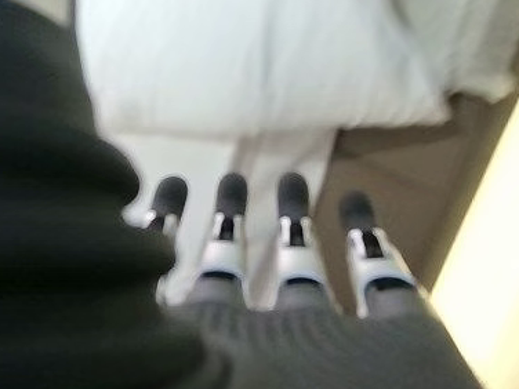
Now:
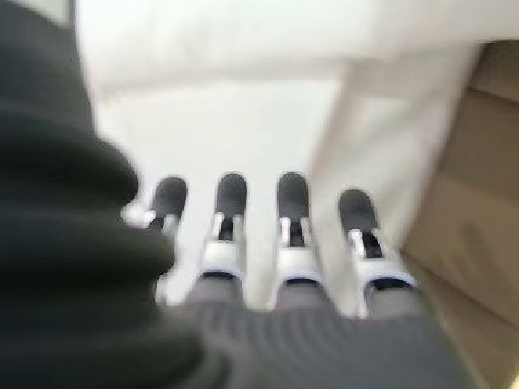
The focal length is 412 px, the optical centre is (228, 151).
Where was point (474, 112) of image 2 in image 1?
[339, 164]
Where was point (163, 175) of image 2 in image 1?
hidden
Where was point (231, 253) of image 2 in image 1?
on the gripper
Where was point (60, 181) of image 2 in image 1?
on the gripper
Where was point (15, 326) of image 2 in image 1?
on the gripper
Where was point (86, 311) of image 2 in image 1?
on the gripper
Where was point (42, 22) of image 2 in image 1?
on the gripper
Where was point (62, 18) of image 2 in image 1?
on the gripper
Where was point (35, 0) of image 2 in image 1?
on the gripper
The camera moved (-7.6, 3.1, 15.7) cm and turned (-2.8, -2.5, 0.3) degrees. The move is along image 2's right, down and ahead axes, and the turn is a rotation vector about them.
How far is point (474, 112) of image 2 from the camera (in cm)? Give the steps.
Same point in image 1: (339, 164)
Lens distortion: small
Corrected for the turn = (339, 164) rotated by (2.8, 2.5, -0.3) degrees = (359, 143)
Parallax in x = 359 - 474 = -115 px
Pixels from centre = 359 - 228 = 131 px
Depth = (focal length * move right - pixels from centre * move ahead) / parallax = (412 * (-7.6) - 131 * 15.7) / (-115) = (-3131.2 - 2056.7) / (-115) = -5187.9 / (-115) = 45.1 cm
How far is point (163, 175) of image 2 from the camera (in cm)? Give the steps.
Same point in image 1: hidden, so can't triangulate
Depth ≈ 67.1 cm
